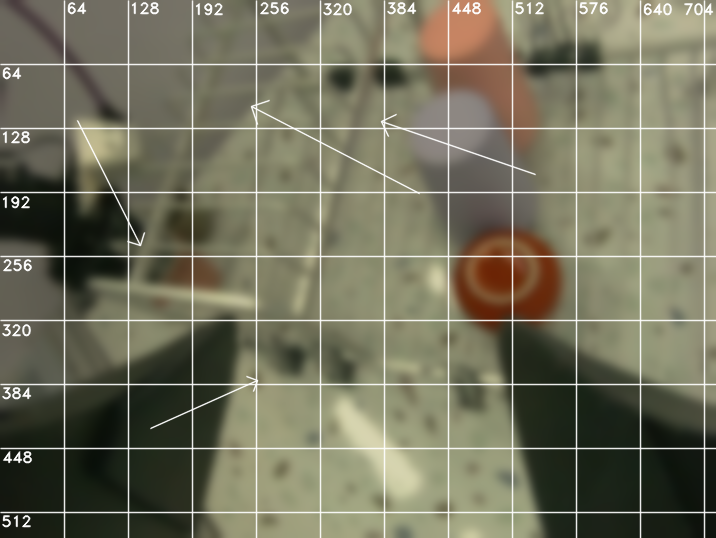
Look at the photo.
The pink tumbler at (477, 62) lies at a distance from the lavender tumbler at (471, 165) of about 8.8 cm.
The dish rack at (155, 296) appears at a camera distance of 28.0 cm.
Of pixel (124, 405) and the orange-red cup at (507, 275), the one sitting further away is the orange-red cup at (507, 275).
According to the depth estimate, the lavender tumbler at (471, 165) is 31.7 cm from the camera.
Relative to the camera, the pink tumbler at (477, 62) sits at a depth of 34.6 cm.
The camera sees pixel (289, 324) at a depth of 27.5 cm.
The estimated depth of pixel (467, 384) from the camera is 35.6 cm.
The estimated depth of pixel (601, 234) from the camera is 42.4 cm.
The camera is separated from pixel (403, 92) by 57.5 cm.
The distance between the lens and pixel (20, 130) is 54.4 cm.
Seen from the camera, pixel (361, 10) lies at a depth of 65.6 cm.
